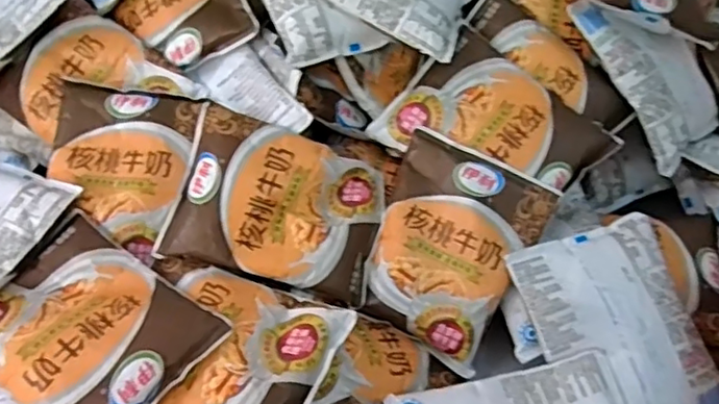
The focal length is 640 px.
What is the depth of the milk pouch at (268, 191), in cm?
38.8
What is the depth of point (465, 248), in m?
0.384
